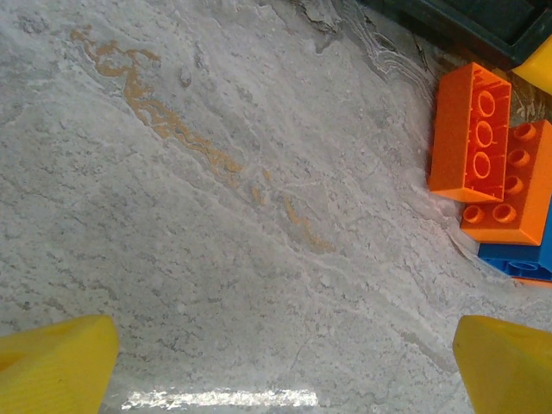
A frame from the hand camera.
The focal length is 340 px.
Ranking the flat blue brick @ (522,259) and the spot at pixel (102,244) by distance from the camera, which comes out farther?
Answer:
flat blue brick @ (522,259)
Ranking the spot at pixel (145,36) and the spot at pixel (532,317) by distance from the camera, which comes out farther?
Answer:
spot at pixel (532,317)
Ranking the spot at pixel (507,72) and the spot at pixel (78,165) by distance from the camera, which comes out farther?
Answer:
spot at pixel (507,72)
